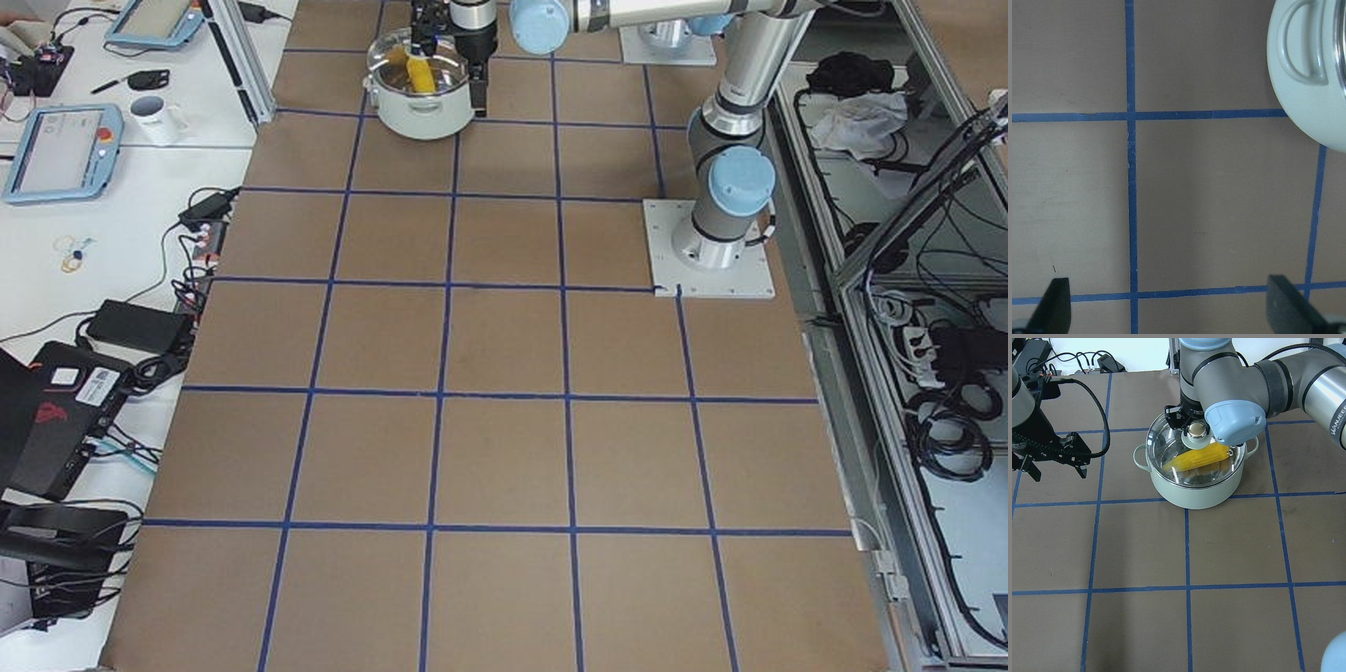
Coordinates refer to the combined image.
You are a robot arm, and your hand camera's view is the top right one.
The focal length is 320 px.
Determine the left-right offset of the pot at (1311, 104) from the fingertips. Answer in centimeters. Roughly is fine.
15 cm to the right

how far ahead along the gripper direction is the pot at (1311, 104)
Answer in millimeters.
145 mm

